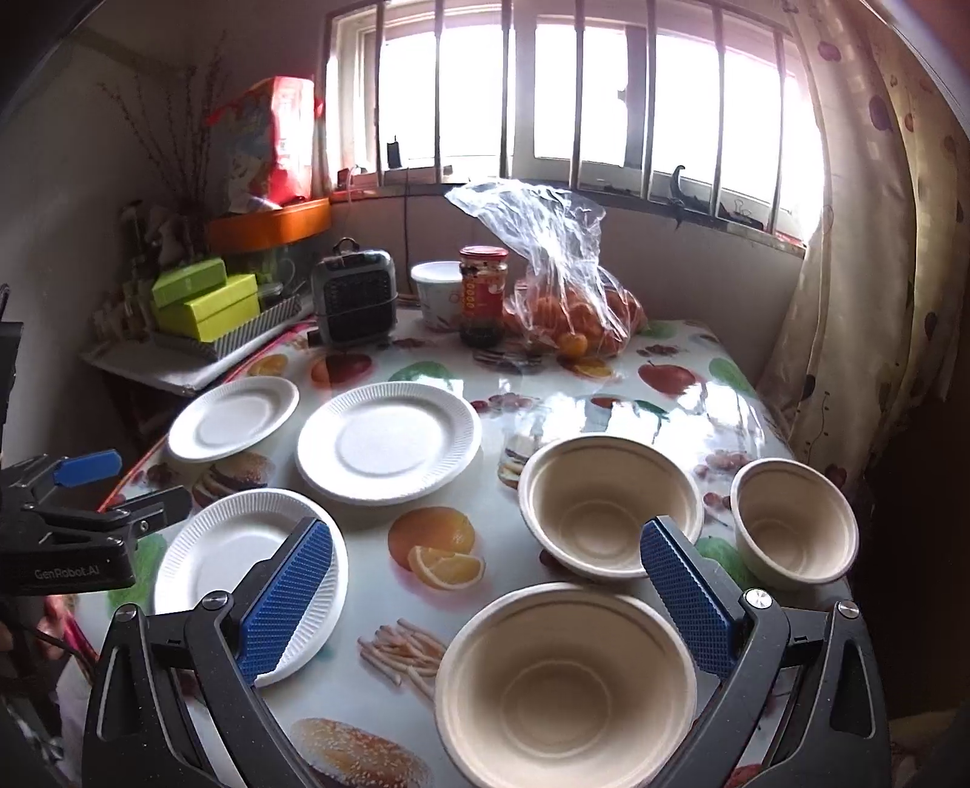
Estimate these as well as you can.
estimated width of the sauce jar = 6 centimeters
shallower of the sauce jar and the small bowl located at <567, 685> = The small bowl
